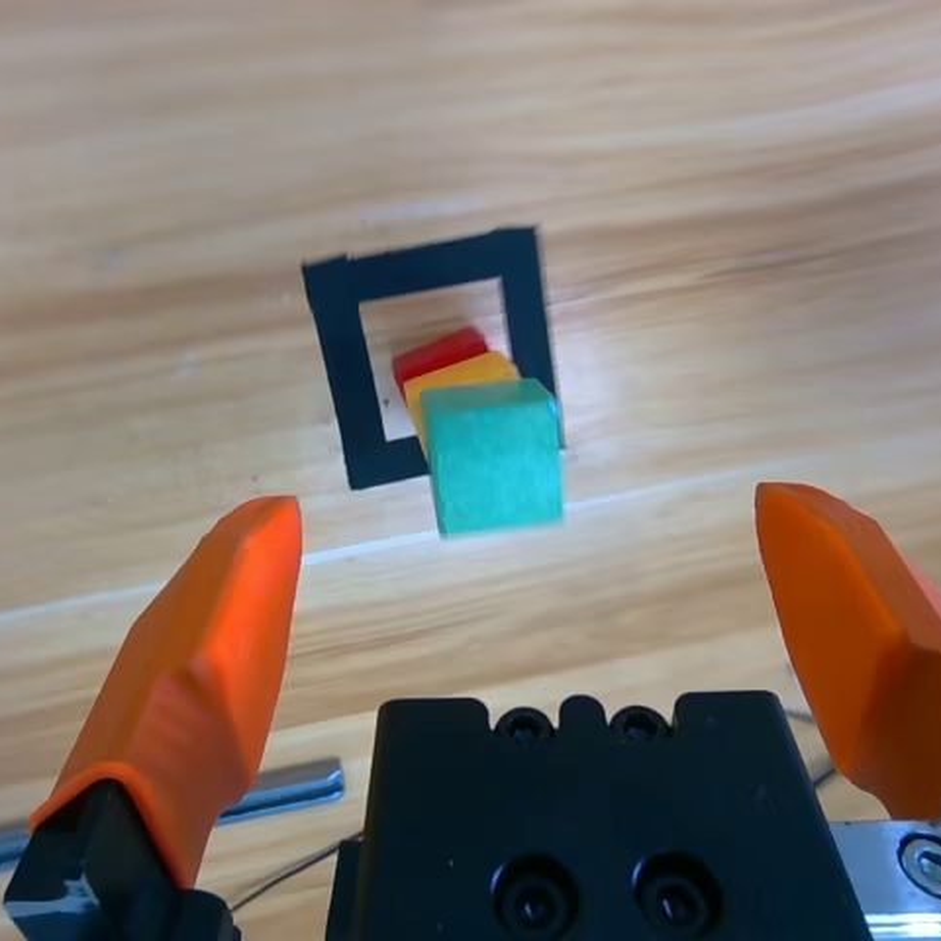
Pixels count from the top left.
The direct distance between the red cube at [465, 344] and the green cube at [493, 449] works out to 103 mm.
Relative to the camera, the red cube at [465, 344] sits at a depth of 327 mm.
